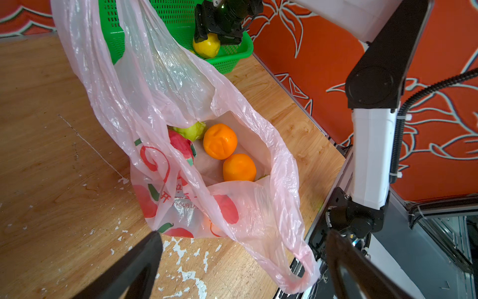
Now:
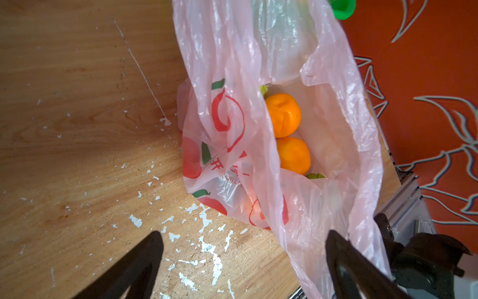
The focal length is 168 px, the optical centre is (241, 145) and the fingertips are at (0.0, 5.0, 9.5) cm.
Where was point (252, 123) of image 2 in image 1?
[169, 157]
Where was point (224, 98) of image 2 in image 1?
[145, 148]
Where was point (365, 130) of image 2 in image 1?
[266, 132]
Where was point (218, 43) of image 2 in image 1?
[127, 119]
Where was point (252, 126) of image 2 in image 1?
[170, 159]
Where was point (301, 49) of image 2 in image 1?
[209, 93]
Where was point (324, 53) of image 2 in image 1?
[220, 92]
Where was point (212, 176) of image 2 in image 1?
[167, 208]
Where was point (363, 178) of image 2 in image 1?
[272, 164]
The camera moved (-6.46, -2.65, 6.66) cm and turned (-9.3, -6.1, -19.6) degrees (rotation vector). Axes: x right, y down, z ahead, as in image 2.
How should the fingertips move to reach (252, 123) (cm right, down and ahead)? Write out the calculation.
Same point in image 1: (169, 157)
Lens distortion: small
Corrected for the turn = (169, 157) rotated by (9.3, 6.1, 19.6) degrees = (193, 109)
Disparity in x = 193 - 252 = -59 px
Pixels from centre = 193 - 241 = -48 px
Depth = (focal length · move right - pixels from centre · move ahead) / disparity = (168 · (-6.46) - (-48) · 6.66) / (-59) = (-1085.28 - (-319.68)) / (-59) = -765.6 / (-59) = 13.0 cm
Right of the camera = (x - centre x) · depth / focal length = (252 - 241) · 13.0 / 168 = 0.9 cm
Down from the camera = (y - centre y) · depth / focal length = (123 - 145) · 13.0 / 168 = -1.7 cm
Offset = (right, down, depth) - fingertips = (0.9, -1.7, 13.0) - (0.0, 5.0, 9.5) = (0.9, -6.7, 3.5) cm
Is that point where the fingertips would close? no
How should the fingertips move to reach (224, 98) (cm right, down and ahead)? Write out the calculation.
Same point in image 1: (145, 148)
Lens distortion: small
Corrected for the turn = (145, 148) rotated by (9.3, 6.1, 19.6) degrees = (174, 93)
Disparity in x = 174 - 224 = -50 px
Pixels from centre = 174 - 241 = -67 px
Depth = (focal length · move right - pixels from centre · move ahead) / disparity = (168 · (-6.46) - (-67) · 6.66) / (-50) = (-1085.28 - (-446.22)) / (-50) = -639.06 / (-50) = 12.8 cm
Right of the camera ≈ -1.3 cm
Down from the camera ≈ -3.4 cm
Offset = (right, down, depth) - fingertips = (-1.3, -3.4, 12.8) - (0.0, 5.0, 9.5) = (-1.3, -8.4, 3.3) cm
Is that point where the fingertips would close? no
